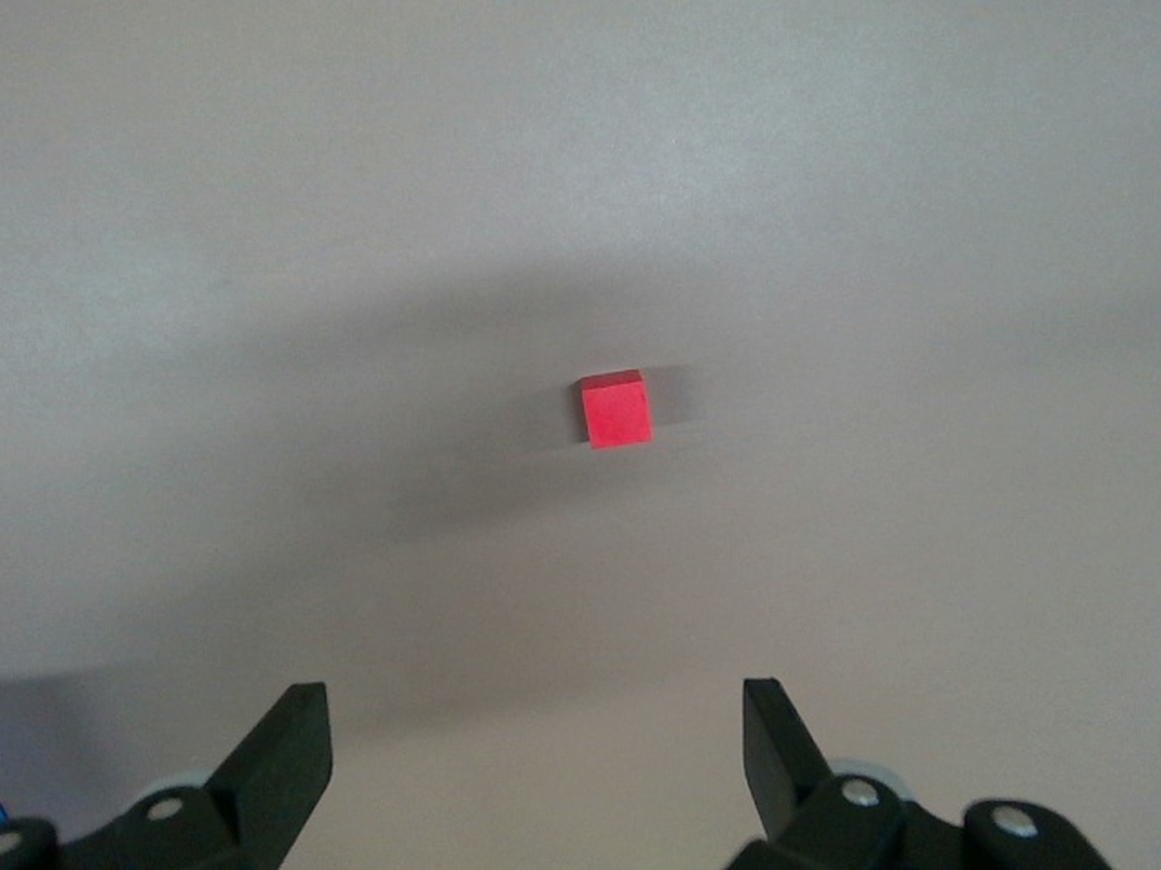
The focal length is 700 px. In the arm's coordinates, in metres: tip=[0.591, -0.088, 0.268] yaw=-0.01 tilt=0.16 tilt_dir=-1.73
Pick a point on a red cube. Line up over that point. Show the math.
Red cube: at (614, 397)
Going straight down, the gripper lands at: (572, 413)
Offset right in the picture ≈ 0.024 m
Offset up in the picture ≈ 0.016 m
Picture right, in the arm's axes = (cos(yaw), sin(yaw)) = (cos(-0.01), sin(-0.01)) = (1.000, -0.010)
Picture up, in the arm's axes = (-sin(yaw), cos(yaw)) = (0.010, 1.000)
Move = offset right × picture right + offset up × picture up = 0.024 × (1.000, -0.010) + 0.016 × (0.010, 1.000) = (0.024, 0.016) m
Target = tip + move = (0.591, -0.088) + (0.024, 0.016) = (0.615, -0.072) m
Length of the move = √(0.024² + 0.016²) = 0.029 m
Lined up to begin with (within 0.02 m)? 0.029 ≥ 0.02, so no
